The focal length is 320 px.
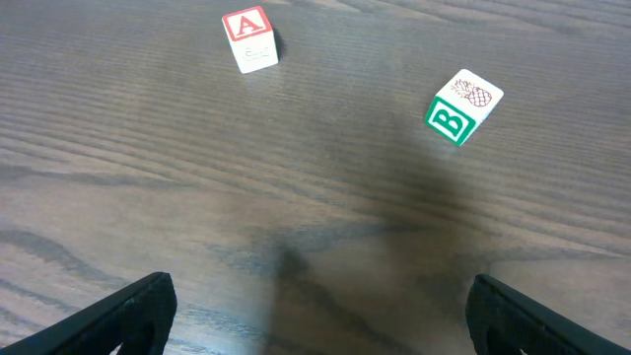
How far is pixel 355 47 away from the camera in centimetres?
25.5

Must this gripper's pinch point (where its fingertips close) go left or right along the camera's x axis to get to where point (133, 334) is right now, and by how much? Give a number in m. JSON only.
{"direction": "left", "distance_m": 0.044}

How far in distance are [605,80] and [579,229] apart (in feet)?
0.415

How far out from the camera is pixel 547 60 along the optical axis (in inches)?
9.58

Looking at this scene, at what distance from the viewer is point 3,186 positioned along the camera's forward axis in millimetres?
209

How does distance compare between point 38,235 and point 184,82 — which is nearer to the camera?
point 38,235

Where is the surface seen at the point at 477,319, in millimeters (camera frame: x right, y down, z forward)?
(45, 40, 89)

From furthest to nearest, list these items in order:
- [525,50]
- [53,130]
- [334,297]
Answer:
1. [525,50]
2. [53,130]
3. [334,297]

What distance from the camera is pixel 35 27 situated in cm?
27.6

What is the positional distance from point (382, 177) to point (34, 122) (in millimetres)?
252

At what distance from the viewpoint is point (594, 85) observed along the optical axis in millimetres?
232

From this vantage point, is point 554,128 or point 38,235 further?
point 554,128

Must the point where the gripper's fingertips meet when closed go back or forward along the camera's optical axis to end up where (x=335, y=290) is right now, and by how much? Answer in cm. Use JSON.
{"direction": "forward", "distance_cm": 8.1}

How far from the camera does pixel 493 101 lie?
190 mm

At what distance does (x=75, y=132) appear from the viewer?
0.226 m

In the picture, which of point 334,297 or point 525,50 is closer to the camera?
point 334,297

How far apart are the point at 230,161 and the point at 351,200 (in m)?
0.084

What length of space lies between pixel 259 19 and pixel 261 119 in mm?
72

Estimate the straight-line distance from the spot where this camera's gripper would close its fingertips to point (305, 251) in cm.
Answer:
9.1

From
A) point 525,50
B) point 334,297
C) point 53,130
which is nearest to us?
point 334,297

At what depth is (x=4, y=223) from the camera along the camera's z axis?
0.647 ft

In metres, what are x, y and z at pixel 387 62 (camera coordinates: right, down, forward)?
(0.054, -0.089, 0.247)

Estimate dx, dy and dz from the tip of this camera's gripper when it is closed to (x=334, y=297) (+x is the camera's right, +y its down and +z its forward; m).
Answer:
(0.010, 0.031, 0.079)

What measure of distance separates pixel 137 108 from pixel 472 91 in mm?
230

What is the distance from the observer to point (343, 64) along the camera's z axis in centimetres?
24.7

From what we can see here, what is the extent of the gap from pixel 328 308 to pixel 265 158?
0.332 ft

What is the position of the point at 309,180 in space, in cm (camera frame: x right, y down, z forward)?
(-0.6, 0.2, 20.5)
